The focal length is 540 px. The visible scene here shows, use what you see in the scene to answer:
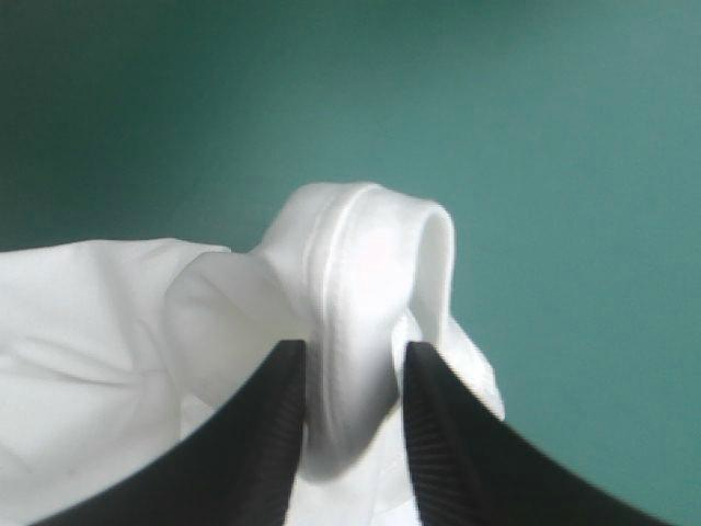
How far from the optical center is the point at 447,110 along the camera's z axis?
0.27 m

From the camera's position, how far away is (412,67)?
10.68 inches

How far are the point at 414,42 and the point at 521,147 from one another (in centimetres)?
7.6

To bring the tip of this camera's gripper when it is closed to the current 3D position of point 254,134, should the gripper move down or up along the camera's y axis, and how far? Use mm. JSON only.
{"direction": "up", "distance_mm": 80}

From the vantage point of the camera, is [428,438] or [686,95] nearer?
[428,438]

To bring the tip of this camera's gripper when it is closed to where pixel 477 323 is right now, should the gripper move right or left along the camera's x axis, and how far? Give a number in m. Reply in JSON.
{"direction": "right", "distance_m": 0.060}

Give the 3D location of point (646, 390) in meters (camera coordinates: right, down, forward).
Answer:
(0.147, 0.076, 0.270)

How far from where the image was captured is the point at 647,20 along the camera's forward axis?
30.1cm

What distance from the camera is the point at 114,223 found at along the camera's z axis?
23.4 cm

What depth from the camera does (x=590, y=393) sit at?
26.5 centimetres

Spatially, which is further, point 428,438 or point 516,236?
point 516,236

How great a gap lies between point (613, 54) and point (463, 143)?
0.10 metres

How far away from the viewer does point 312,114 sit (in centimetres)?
25.8

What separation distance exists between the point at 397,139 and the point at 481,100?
50mm

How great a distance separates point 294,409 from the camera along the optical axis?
0.10m

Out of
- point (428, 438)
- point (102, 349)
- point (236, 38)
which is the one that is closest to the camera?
point (428, 438)

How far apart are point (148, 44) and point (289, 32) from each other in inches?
2.55

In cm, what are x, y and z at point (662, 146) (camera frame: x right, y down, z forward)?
(16.7, -4.9, 29.2)

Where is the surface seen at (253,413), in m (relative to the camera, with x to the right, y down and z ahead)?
(-0.015, 0.028, 0.087)

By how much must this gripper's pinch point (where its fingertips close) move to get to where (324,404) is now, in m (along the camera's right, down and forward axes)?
(-0.006, 0.003, -0.009)

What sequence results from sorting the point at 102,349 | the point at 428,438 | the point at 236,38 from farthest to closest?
the point at 236,38, the point at 102,349, the point at 428,438

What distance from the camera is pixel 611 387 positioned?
26.7cm

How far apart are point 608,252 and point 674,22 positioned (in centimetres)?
13.9

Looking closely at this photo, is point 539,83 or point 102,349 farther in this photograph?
point 539,83

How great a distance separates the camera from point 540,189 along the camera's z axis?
27.6 centimetres

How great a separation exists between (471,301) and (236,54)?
0.16 meters

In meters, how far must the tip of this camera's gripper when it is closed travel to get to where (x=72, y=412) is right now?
0.13
